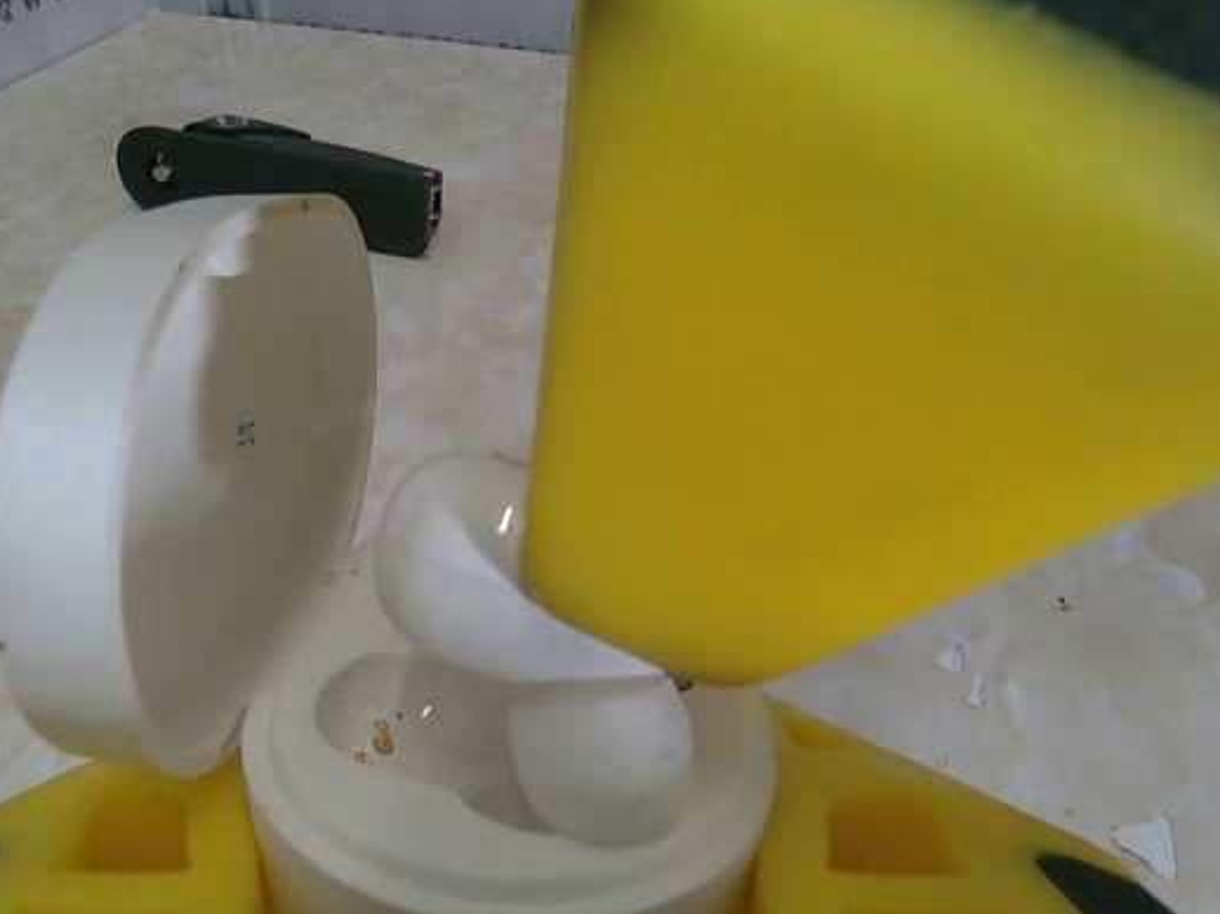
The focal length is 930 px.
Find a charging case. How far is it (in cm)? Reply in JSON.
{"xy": [184, 618], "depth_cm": 6.5}
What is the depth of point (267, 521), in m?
0.083
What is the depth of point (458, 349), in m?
0.361
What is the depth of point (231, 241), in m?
0.065
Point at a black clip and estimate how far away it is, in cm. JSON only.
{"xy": [227, 154], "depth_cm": 41.7}
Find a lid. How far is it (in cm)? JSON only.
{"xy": [123, 613], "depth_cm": 5.1}
